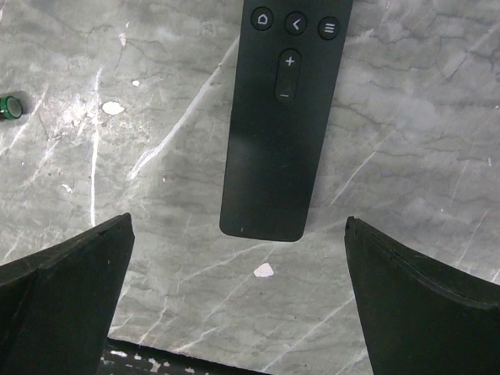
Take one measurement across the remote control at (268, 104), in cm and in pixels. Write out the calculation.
Physical span ~ 3.7 cm
Edge pixels: (233, 100), (329, 111)
Span in the image = sqrt((329 - 233)**2 + (111 - 100)**2) = 97 px
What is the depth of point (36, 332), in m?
0.084
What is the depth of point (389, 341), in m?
0.101
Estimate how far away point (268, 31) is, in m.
0.130
